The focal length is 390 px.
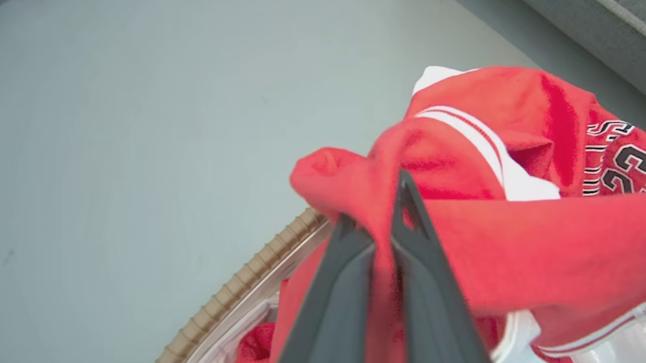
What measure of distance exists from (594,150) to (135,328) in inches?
12.34

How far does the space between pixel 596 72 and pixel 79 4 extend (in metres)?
0.511

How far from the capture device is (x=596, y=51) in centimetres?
30.5

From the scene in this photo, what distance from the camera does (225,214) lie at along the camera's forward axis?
32.1cm

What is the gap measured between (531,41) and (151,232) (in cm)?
39.5

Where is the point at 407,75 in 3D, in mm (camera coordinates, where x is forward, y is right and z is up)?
(364, 80, 102)

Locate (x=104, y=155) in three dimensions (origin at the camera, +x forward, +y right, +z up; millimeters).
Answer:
(335, -175, 21)

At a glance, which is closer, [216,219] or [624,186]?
[624,186]

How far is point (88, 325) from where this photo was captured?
29.2cm

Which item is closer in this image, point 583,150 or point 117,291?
point 583,150

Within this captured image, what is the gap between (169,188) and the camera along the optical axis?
327 mm

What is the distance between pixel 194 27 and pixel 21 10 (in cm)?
16.2

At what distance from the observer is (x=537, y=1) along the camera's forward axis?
319 mm

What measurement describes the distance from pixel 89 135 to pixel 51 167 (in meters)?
0.037

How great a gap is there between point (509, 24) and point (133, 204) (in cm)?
39.2

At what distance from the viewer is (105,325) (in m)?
0.292

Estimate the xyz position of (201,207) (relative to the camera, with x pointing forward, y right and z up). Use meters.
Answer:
(0.322, -0.094, -0.020)

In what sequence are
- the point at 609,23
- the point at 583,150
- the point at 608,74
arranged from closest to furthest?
the point at 583,150 → the point at 609,23 → the point at 608,74

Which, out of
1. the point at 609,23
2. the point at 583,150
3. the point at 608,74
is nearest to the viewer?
the point at 583,150

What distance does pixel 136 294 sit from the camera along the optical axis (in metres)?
0.300

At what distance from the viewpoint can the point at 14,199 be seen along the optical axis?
321 millimetres

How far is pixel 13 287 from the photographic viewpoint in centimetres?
30.0

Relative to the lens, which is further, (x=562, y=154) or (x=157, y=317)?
(x=157, y=317)
